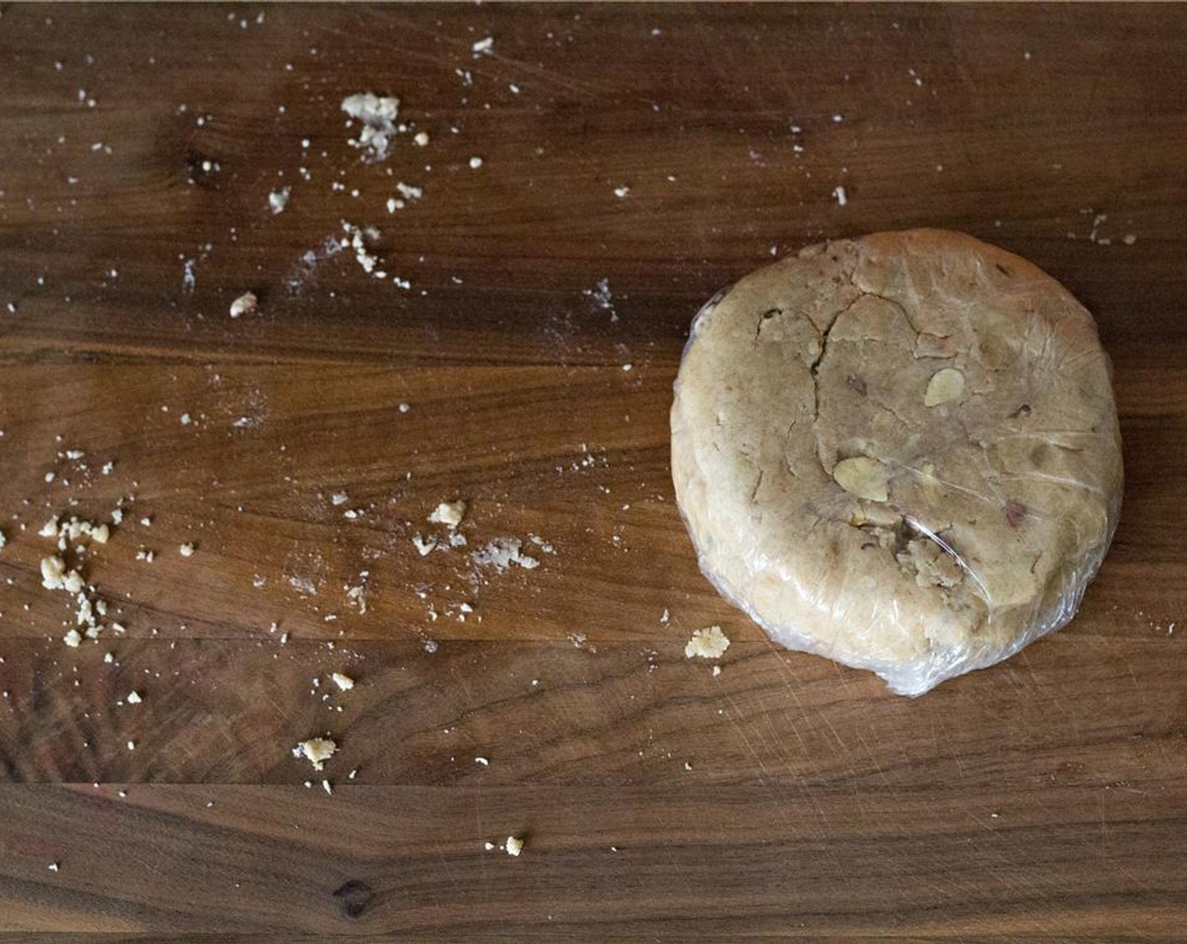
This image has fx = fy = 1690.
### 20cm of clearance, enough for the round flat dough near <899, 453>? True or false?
true

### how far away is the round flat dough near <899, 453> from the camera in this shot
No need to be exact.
20in, roughly.

